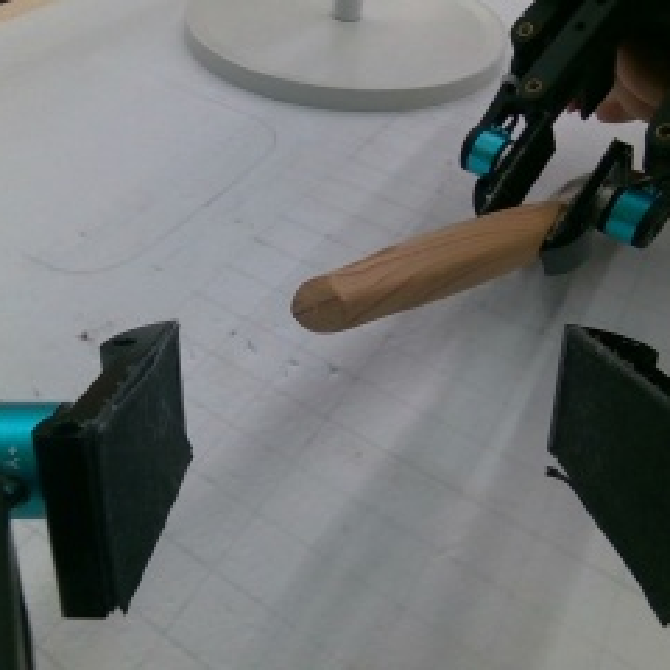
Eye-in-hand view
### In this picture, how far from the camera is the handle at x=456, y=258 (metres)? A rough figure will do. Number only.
0.16

